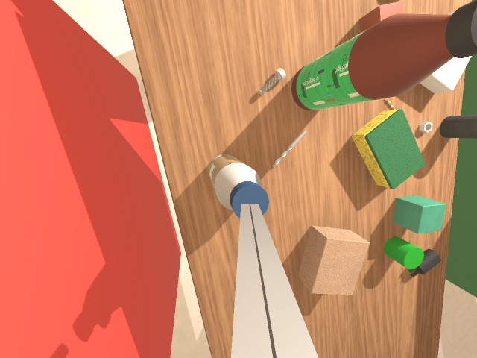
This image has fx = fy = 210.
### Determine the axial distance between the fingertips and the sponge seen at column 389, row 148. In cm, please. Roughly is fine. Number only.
18

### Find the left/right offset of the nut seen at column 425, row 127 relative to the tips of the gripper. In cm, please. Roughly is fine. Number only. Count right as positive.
31

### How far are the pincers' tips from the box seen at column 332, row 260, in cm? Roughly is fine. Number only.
25

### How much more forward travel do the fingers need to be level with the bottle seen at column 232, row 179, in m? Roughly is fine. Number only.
0.05

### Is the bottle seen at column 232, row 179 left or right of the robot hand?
left

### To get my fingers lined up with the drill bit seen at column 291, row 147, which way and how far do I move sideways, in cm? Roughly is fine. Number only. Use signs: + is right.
7

